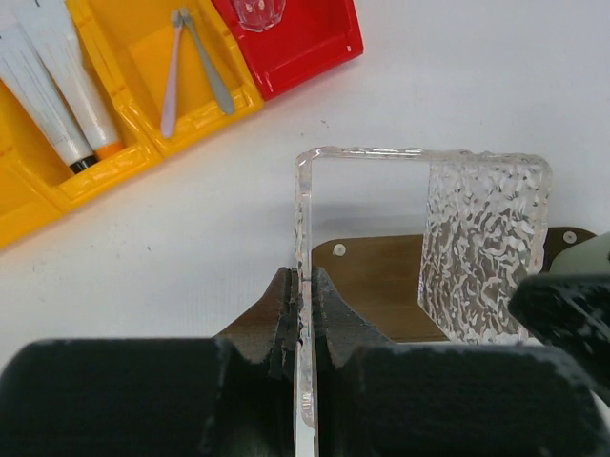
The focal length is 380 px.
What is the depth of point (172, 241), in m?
0.404
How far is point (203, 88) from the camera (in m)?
0.410
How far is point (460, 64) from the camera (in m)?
0.418
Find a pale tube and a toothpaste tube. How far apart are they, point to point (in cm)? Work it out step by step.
Pale tube: at (24, 75), depth ≈ 37.4 cm
Toothpaste tube: at (45, 19), depth ≈ 37.1 cm
Difference in the image plane ≈ 6.0 cm
Depth difference = 37.4 - 37.1 = 0.3 cm
Straight-line distance = √(difference in the image plane² + depth difference²) = √(6.0² + 0.3²) = 6.0 cm
